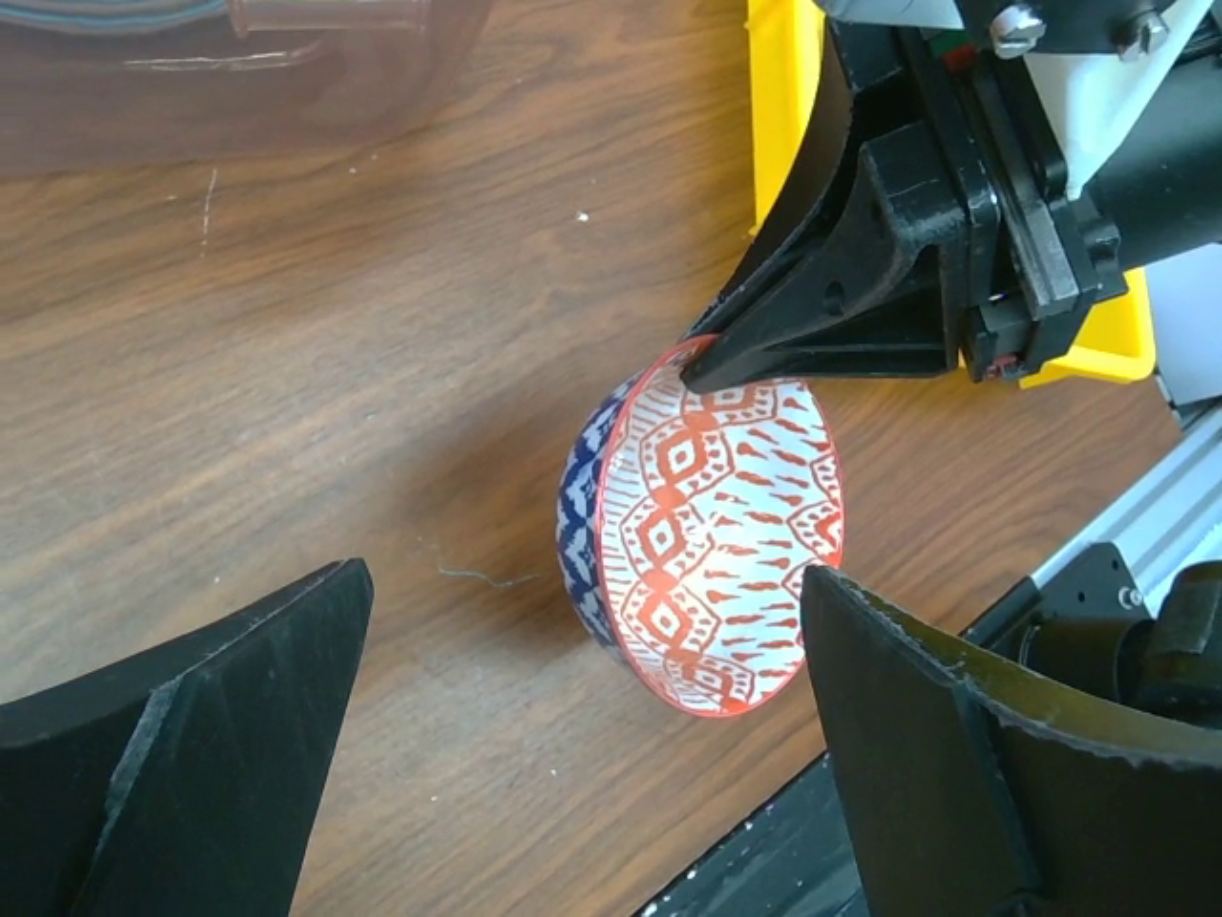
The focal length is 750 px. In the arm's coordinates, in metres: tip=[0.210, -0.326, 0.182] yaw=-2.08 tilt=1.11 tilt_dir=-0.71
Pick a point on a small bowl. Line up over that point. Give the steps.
Small bowl: at (697, 505)
Going straight down, the gripper lands at: (438, 613)
Offset right in the picture ~ 0.082 m
Offset up in the picture ~ 0.039 m
Picture right, in the arm's axes = (cos(yaw), sin(yaw)) = (cos(-2.08), sin(-2.08)) = (-0.487, -0.873)
Picture up, in the arm's axes = (-sin(yaw), cos(yaw)) = (0.873, -0.487)
Move = offset right * picture right + offset up * picture up = 0.082 * (-0.487, -0.873) + 0.039 * (0.873, -0.487) = (-0.006, -0.091) m
New position = tip + move = (0.210, -0.326) + (-0.006, -0.091) = (0.204, -0.417) m
Length of the move = sqrt((-0.006)**2 + (-0.091)**2) = 0.091 m
Lined up already (within 0.02 m)? 0.091 >= 0.02, so no
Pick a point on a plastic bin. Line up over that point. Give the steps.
Plastic bin: at (1114, 348)
Going straight down, the gripper lands at: (438, 613)
Offset right in the picture ~ 0.371 m
Offset up in the picture ~ 0.154 m
Picture right, in the arm's axes = (cos(yaw), sin(yaw)) = (cos(-2.08), sin(-2.08)) = (-0.487, -0.873)
Picture up, in the arm's axes = (-sin(yaw), cos(yaw)) = (0.873, -0.487)
Move = offset right * picture right + offset up * picture up = 0.371 * (-0.487, -0.873) + 0.154 * (0.873, -0.487) = (-0.046, -0.399) m
New position = tip + move = (0.210, -0.326) + (-0.046, -0.399) = (0.164, -0.725) m
Length of the move = sqrt((-0.046)**2 + (-0.399)**2) = 0.402 m
Lined up already (within 0.02 m)? 0.402 >= 0.02, so no
